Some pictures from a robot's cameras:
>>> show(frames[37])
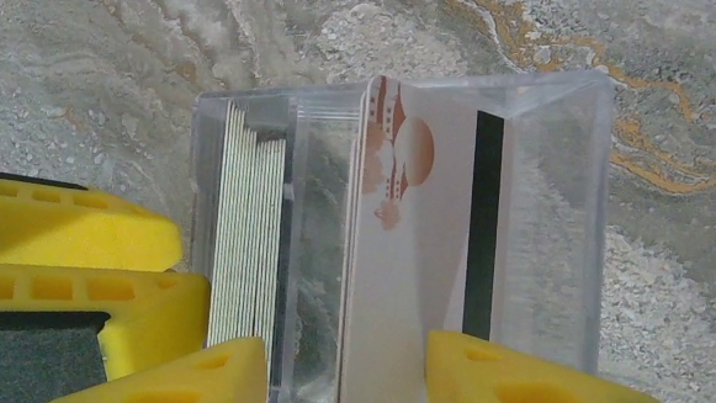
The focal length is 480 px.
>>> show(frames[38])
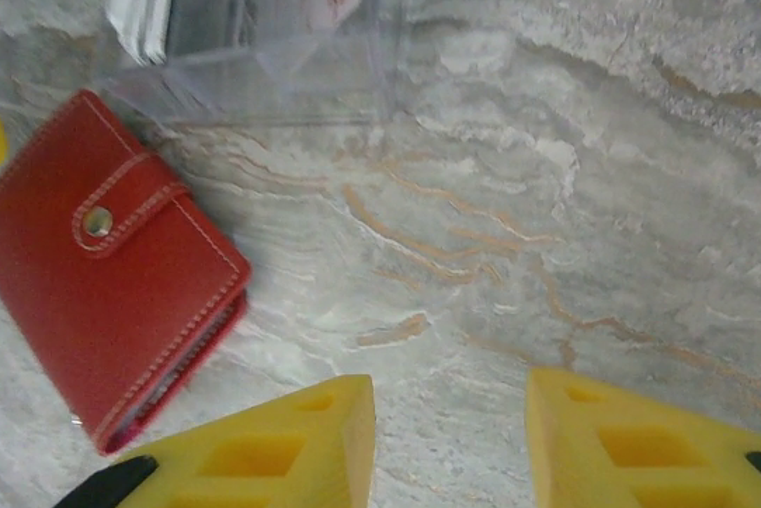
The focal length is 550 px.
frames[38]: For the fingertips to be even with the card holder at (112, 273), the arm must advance 8.3 cm.
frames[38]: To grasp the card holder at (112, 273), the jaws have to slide left.
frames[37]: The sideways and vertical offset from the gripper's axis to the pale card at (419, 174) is 1.5 cm right and 3.0 cm up.
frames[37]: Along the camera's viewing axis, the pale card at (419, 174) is 9.9 cm out.
